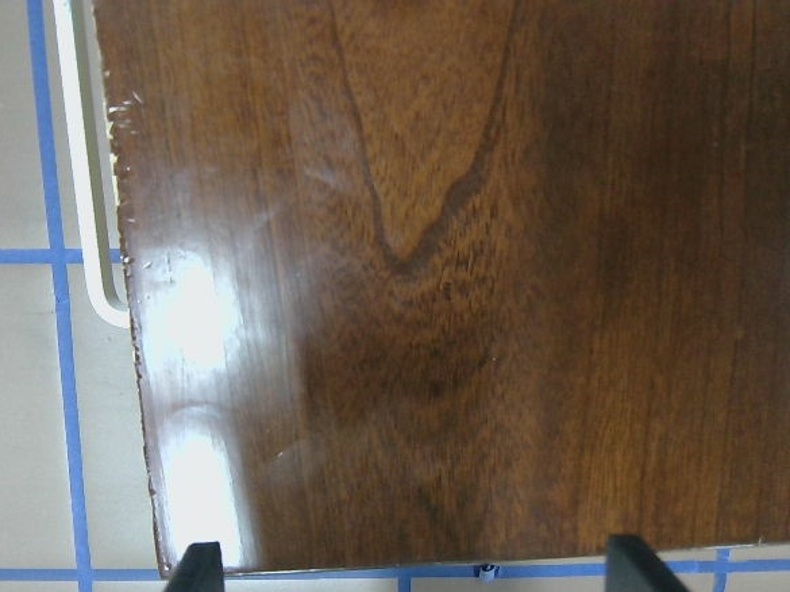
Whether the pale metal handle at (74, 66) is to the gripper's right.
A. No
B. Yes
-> A
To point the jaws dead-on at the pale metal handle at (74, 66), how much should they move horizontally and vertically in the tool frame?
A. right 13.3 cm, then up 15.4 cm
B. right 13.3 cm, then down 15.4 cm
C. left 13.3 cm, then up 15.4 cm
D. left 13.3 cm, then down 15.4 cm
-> C
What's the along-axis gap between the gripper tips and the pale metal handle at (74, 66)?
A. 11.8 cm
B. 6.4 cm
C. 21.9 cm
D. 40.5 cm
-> A
